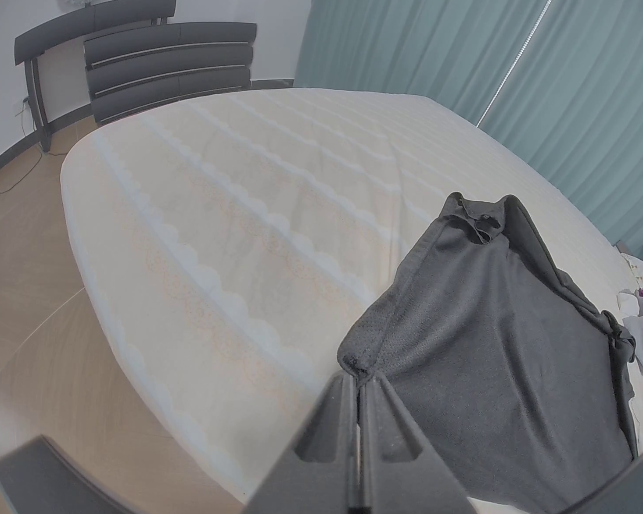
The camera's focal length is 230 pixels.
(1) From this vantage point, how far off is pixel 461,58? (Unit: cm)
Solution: approx. 95.7 cm
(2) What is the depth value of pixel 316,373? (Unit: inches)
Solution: approx. 5.4 in
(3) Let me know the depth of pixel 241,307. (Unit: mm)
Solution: approx. 154 mm
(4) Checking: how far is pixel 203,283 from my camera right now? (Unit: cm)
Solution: approx. 15.8 cm
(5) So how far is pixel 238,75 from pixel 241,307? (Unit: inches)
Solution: approx. 81.4 in
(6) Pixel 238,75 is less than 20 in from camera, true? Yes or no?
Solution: no
